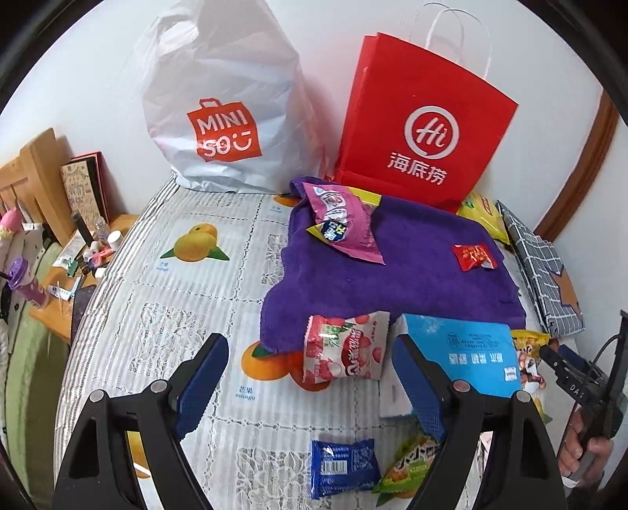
Depth estimate for the blue tissue pack at (466, 353), please. A rough figure will do. Use a full sentence.
Answer:
The photo places the blue tissue pack at (466, 353) at a depth of 17cm.
For the spot at pixel (213, 422) and the spot at pixel (383, 104), whose distance to the camera is larger? Use a full sentence.
Answer:
When the spot at pixel (213, 422) and the spot at pixel (383, 104) are compared by camera distance, the farther is the spot at pixel (383, 104).
Distance between the spot at pixel (213, 422) and the blue tissue pack at (466, 353) please
A rough figure will do. Use a full sentence.
Answer:
The actual distance between the spot at pixel (213, 422) and the blue tissue pack at (466, 353) is close to 23cm.
Report the depth value at the spot at pixel (366, 434). A rough figure will do. Use a full sentence.
Answer:
From the viewpoint of this photo, the spot at pixel (366, 434) is 18cm away.
Estimate depth: the spot at pixel (115, 367). A rough figure will do. Use a full sentence.
Answer:
Measured from the camera, the spot at pixel (115, 367) is 17cm away.
